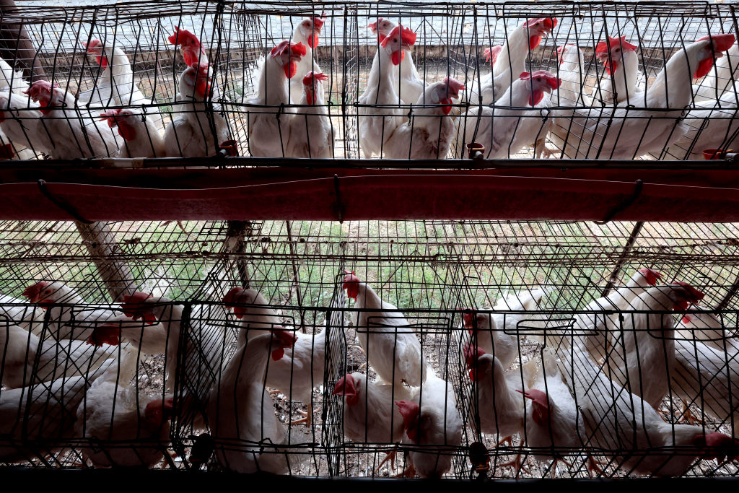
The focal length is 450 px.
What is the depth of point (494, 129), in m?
1.189
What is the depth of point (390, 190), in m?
0.903
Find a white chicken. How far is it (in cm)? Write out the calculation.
Position in the image: (250, 411)
Edges: (250, 470), (252, 338)
Size in pixels = √((252 - 250)² + (470 - 338)²) = 132 px
True size ≈ 30.8 cm
Depth = focal length × true size / size in pixels = 450 × 30.8 / 132 = 105.0 cm
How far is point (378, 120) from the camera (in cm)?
119.7
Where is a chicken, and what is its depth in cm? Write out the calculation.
Position in the image: (641, 123)
Edges: (566, 156), (733, 41)
Size in pixels = √((733 - 566)² + (156 - 41)²) = 203 px
True size ≈ 53.4 cm
Depth = focal length × true size / size in pixels = 450 × 53.4 / 203 = 118.4 cm
